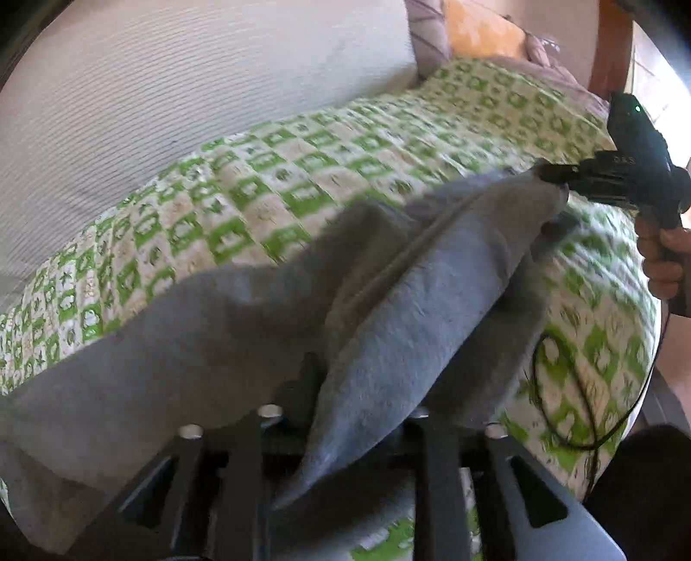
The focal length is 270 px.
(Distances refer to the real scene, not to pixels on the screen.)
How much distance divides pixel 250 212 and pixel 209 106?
0.273 metres

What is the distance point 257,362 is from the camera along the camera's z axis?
0.133 meters

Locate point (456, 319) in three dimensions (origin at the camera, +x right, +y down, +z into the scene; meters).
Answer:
(0.045, 0.011, 0.099)

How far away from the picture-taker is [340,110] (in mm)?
344

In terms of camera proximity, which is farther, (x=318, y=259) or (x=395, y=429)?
(x=318, y=259)

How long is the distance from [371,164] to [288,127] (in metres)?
0.156

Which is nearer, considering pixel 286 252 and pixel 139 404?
pixel 139 404

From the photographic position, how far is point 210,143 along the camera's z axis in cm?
31.9

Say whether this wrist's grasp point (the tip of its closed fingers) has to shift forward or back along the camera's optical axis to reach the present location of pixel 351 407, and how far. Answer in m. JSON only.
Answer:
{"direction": "back", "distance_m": 0.052}

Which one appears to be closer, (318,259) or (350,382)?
(350,382)

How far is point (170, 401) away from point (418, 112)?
0.467 m

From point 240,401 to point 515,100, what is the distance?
1.945 feet

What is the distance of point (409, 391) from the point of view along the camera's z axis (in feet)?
0.278

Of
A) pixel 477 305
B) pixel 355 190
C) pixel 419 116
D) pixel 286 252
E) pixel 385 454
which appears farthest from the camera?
pixel 419 116

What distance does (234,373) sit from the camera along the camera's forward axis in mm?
131

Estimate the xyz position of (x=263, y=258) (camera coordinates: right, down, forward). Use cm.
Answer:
(-6.0, -2.5, 19.5)

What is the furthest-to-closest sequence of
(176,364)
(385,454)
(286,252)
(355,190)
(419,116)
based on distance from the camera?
(419,116)
(355,190)
(286,252)
(176,364)
(385,454)

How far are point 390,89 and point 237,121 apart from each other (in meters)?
0.334

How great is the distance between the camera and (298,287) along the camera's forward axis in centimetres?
15.1

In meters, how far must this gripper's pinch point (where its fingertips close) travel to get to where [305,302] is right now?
0.038

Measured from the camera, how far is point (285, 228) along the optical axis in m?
0.208

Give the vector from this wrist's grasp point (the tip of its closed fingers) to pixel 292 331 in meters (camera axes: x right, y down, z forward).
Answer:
(-0.027, -0.013, 0.010)

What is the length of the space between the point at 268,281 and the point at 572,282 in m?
0.237

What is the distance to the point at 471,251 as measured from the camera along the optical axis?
111 mm

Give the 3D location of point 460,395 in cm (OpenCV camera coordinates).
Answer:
(5.5, 4.9, 10.9)

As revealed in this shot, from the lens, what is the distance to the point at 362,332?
0.094 meters

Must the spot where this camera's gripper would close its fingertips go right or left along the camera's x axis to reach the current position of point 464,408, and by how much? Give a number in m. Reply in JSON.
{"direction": "right", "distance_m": 0.057}
